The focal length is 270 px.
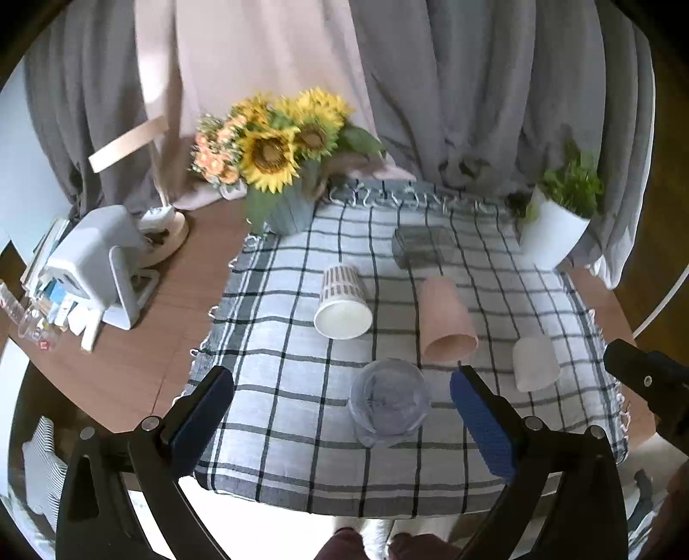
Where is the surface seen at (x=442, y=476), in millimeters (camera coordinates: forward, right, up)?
(234, 116, -210)

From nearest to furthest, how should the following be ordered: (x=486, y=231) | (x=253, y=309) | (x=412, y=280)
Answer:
(x=253, y=309)
(x=412, y=280)
(x=486, y=231)

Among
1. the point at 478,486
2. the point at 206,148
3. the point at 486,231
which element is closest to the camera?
the point at 478,486

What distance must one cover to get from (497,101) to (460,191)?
0.822 ft

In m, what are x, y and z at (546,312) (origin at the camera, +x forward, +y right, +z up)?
(0.375, 0.373, -0.037)

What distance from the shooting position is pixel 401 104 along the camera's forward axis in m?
0.42

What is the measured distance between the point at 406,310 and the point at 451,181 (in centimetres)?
36.5

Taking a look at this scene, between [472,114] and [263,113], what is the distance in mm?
408

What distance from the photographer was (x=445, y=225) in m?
0.53

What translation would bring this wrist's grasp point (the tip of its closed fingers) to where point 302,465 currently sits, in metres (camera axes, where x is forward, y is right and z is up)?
(0.119, -0.043, -0.159)

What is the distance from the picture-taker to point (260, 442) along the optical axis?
0.871ft

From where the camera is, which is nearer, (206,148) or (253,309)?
(206,148)

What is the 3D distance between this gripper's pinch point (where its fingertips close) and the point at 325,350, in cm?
22.2

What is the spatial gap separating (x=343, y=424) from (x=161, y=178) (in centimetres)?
68.1

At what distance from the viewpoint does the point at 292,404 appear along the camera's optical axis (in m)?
0.30

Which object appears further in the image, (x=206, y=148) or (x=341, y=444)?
(x=206, y=148)

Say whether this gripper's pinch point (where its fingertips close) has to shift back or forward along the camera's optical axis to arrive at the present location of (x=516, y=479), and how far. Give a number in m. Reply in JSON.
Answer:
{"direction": "back", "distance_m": 0.086}

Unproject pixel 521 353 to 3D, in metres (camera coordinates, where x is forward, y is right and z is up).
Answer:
(0.289, 0.242, -0.081)

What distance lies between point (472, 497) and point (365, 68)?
74.6 cm

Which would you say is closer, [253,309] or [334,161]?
[253,309]

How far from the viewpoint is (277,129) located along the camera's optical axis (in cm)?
29.3

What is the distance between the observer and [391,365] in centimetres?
20.4

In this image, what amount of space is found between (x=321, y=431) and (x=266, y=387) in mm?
90

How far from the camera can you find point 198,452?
69 millimetres

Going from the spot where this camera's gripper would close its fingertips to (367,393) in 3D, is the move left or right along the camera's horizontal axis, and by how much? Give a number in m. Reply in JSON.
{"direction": "right", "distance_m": 0.021}

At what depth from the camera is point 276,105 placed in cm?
31.6

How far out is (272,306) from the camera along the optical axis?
39.4cm
